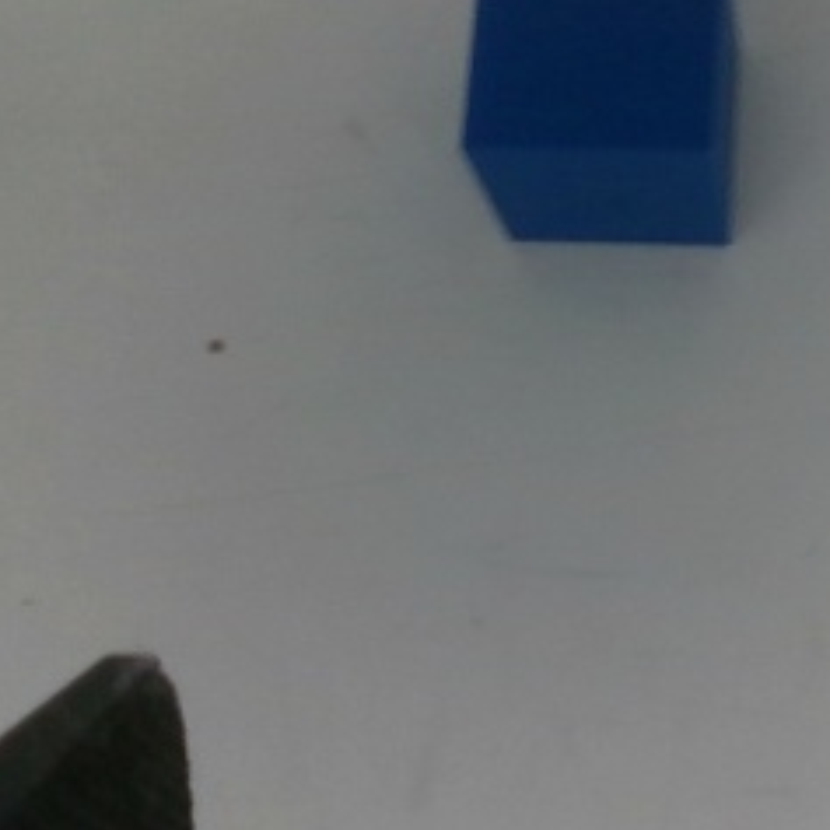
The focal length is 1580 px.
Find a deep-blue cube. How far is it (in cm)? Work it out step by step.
Location: (607, 85)
Edges: (467, 84), (733, 84)
Span in pixels = 733 - 467 = 266 px
Actual span ≈ 5.4 cm
Distance = focal length · actual span / span in pixels = 1580 · 5.4 / 266 = 32.1 cm
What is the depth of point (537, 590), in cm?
34.1
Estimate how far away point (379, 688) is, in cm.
34.0
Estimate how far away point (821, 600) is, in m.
0.33
